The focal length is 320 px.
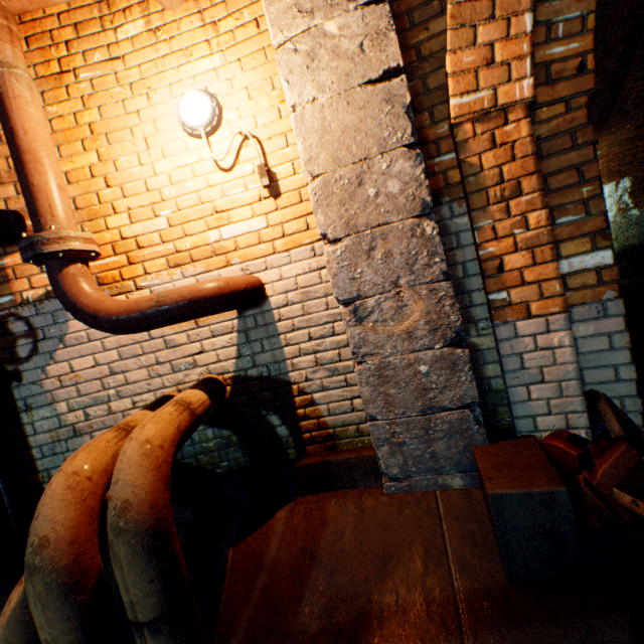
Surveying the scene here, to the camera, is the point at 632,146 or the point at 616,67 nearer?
the point at 616,67

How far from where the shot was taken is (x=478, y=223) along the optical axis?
1.80 metres

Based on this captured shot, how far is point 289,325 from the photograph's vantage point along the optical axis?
2.26m

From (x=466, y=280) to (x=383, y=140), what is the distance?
37.1 inches

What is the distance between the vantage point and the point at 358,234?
1.90 meters

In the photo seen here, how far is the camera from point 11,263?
226cm

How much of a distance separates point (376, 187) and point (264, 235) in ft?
2.70

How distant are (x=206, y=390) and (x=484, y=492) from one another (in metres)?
1.67

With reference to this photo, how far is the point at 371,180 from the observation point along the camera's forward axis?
1.84m

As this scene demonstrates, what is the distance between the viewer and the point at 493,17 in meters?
1.62

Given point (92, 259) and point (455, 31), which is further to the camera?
point (92, 259)

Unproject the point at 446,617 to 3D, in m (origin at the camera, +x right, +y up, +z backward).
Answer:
(0.58, -1.38, -1.50)

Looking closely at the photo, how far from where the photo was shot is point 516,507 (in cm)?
148

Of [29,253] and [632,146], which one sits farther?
[632,146]

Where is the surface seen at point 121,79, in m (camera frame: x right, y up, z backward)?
(-1.37, 1.66, -2.21)

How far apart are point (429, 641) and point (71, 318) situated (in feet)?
9.31

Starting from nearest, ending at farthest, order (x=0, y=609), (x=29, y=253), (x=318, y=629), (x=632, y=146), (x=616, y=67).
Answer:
(x=318, y=629) < (x=29, y=253) < (x=0, y=609) < (x=616, y=67) < (x=632, y=146)

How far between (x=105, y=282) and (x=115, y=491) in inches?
64.5

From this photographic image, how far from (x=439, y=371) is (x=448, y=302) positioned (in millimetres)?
409

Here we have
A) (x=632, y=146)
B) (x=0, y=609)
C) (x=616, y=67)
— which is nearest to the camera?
(x=0, y=609)

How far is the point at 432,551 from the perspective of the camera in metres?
1.75

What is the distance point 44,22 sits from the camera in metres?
2.18

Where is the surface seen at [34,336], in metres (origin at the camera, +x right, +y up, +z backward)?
(-2.05, -0.10, -2.30)
